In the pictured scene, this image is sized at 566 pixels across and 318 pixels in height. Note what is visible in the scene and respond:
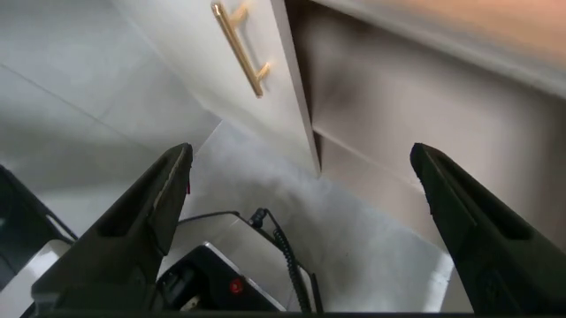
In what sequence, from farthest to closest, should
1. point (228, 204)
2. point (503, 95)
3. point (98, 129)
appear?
point (228, 204) > point (98, 129) > point (503, 95)

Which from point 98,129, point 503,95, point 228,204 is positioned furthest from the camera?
point 228,204

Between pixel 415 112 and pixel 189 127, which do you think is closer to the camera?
pixel 415 112

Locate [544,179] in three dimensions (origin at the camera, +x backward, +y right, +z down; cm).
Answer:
(-39.7, 35.9, 2.7)

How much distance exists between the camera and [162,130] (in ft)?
2.777

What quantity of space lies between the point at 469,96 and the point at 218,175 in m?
0.785

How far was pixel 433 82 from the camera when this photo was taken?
46.5 centimetres

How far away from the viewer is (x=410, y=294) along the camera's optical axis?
80.3 cm

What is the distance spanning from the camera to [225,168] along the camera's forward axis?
40.12 inches

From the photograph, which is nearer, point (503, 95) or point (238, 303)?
point (503, 95)

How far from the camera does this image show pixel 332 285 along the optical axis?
33.72 inches

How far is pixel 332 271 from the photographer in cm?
86.6

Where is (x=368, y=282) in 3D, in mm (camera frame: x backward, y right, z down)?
(-836, 245, 355)

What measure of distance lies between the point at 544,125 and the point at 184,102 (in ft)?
2.647

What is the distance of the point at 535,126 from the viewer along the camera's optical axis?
0.418 meters

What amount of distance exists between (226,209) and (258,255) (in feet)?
0.713

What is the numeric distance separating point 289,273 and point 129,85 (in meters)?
0.648

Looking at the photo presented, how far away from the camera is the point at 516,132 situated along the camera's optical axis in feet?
1.382

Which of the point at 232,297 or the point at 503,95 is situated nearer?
the point at 503,95

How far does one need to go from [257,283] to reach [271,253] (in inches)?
3.57

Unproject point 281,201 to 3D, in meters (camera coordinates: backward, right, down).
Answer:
(-0.947, -0.005, 0.138)

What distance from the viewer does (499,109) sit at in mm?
434

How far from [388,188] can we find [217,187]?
590 mm
